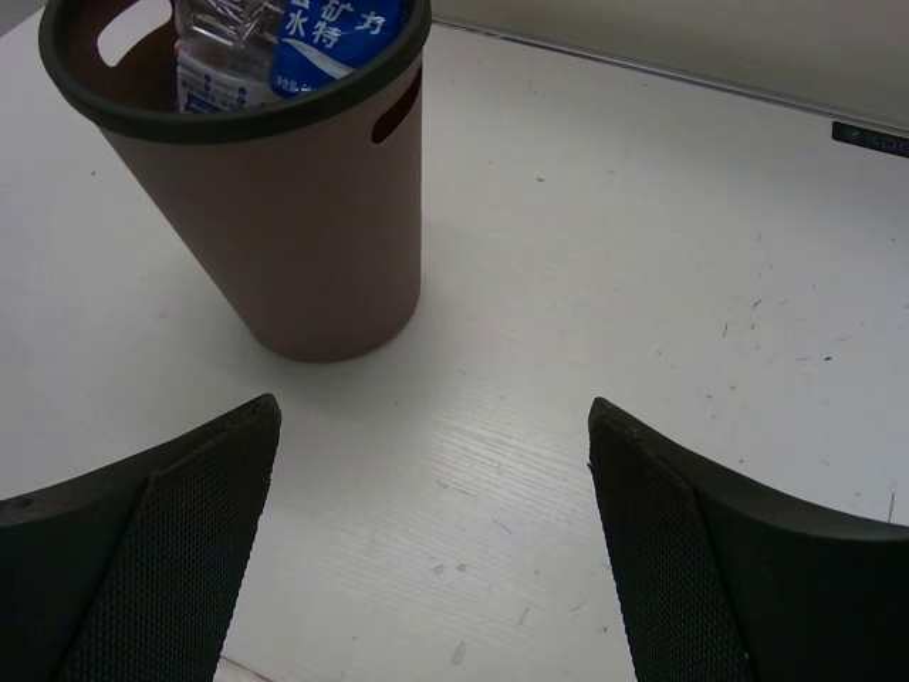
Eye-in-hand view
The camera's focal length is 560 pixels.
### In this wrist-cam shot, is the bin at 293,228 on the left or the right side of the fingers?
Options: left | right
left

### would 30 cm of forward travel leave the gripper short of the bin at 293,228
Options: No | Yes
No

